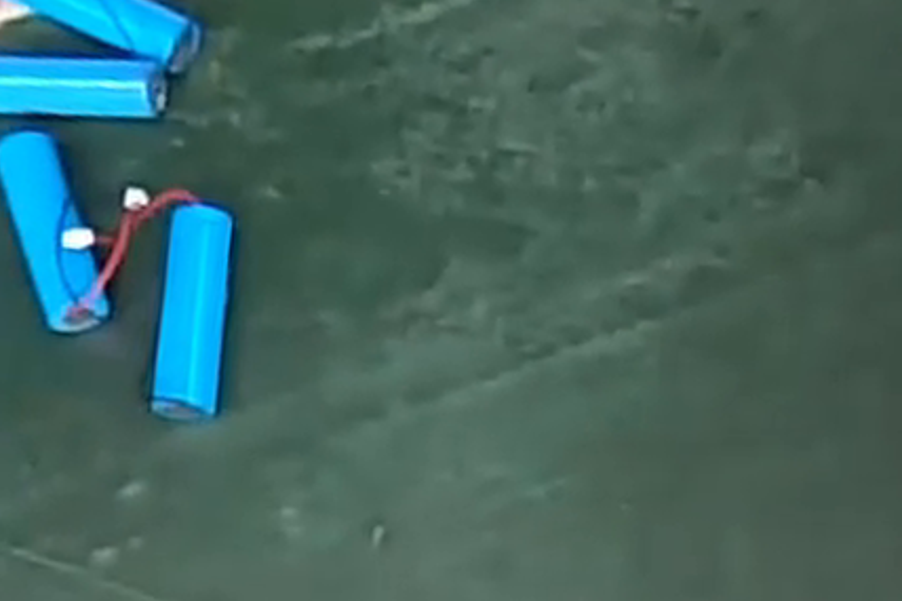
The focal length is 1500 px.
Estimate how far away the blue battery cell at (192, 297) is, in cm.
35.8
